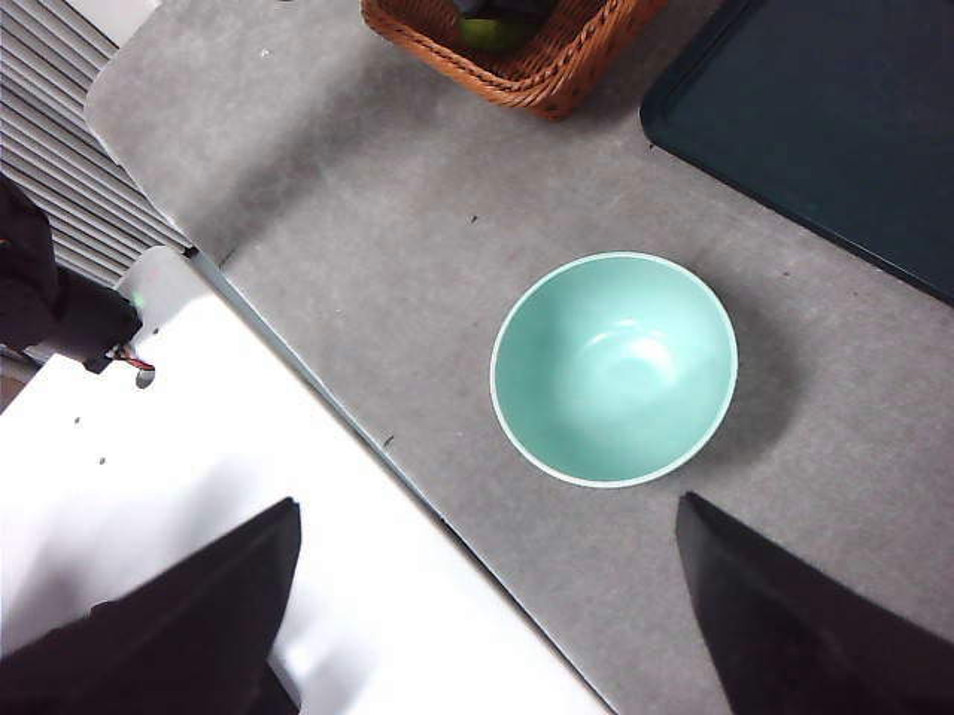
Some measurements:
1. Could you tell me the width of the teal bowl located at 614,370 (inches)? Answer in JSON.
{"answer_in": 4.7}
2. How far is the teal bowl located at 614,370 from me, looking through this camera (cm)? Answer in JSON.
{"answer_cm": 37.4}
